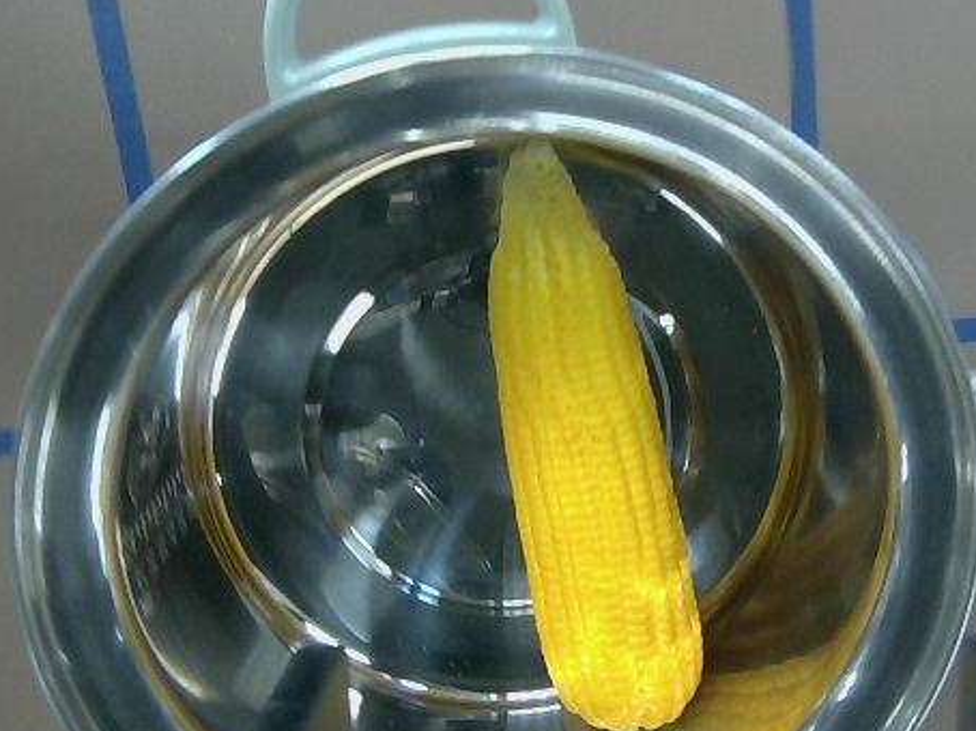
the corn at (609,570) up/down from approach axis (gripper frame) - down by 2.9 cm
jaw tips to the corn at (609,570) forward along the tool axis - 11.6 cm
